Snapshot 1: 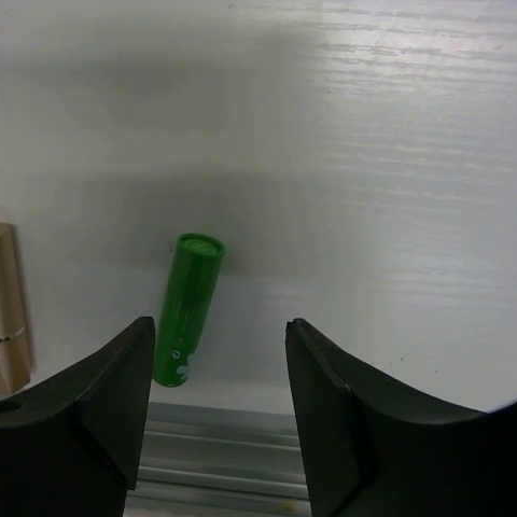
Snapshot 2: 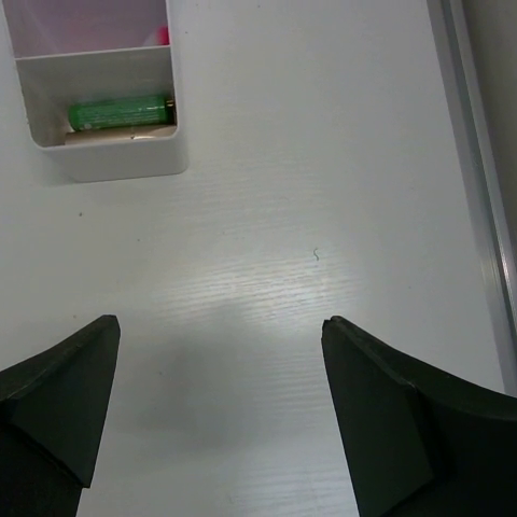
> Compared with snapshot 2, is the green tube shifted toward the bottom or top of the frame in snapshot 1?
Bottom.
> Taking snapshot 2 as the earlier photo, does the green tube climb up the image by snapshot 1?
No.
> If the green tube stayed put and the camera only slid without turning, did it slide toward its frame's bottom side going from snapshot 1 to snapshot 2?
Yes.
